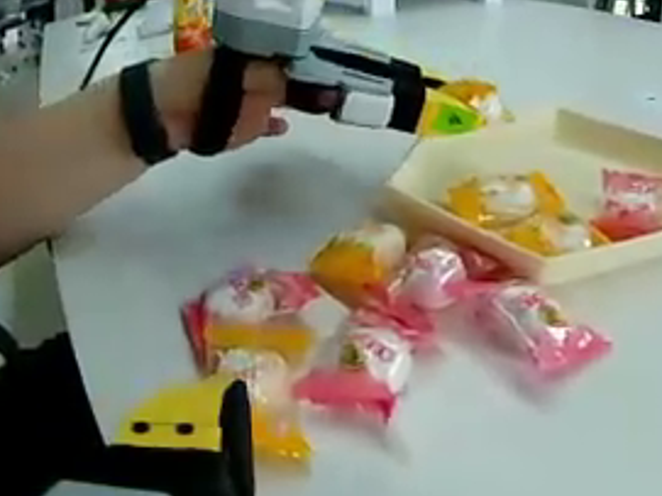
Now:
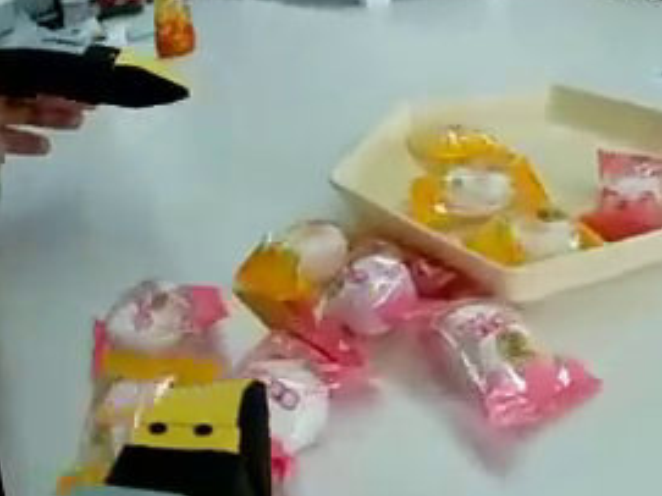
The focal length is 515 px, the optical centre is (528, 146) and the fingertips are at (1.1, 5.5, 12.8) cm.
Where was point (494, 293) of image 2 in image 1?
[529, 278]
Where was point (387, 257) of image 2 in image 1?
[444, 250]
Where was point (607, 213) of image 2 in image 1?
[611, 219]
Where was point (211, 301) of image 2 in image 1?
[302, 284]
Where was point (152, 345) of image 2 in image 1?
[252, 321]
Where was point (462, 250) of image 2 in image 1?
[505, 244]
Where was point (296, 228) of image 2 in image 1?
[363, 226]
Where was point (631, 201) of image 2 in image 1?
[630, 210]
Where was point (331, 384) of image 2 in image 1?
[412, 344]
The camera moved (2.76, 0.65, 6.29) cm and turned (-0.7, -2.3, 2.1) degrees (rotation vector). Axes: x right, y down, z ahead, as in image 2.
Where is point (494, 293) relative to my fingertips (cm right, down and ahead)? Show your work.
Same point in image 1: (529, 278)
Lens distortion: small
With the camera's turn undone = (529, 278) rotated by (0.7, 2.3, -2.1) degrees = (554, 271)
Disparity in x = 554 - 494 = 60 px
Pixels from centre = 554 - 528 = 26 px
Depth = (focal length * move right - pixels from centre * move ahead) / disparity = (515 * 2.76 - 26 * 6.29) / 60 = (1421.4 - 163.54) / 60 = 1257.86 / 60 = 21.0 cm
Right of the camera ≈ -1.4 cm
Down from the camera ≈ 6.2 cm
Offset = (right, down, depth) - fingertips = (-1.4, 6.2, 21.0) - (1.1, 5.5, 12.8) = (-2.5, 0.7, 8.2) cm
Would closing now pinch that exact spot? no
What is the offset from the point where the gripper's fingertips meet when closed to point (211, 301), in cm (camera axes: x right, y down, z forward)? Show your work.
Same point in image 1: (302, 284)
Lens distortion: too large to triangulate
Depth ≈ 17.1 cm
Right of the camera ≈ -12.7 cm
Down from the camera ≈ 6.2 cm
Offset = (right, down, depth) - fingertips = (-12.7, 6.2, 17.1) - (1.1, 5.5, 12.8) = (-13.8, 0.7, 4.3) cm
Would closing now pinch that exact spot? no
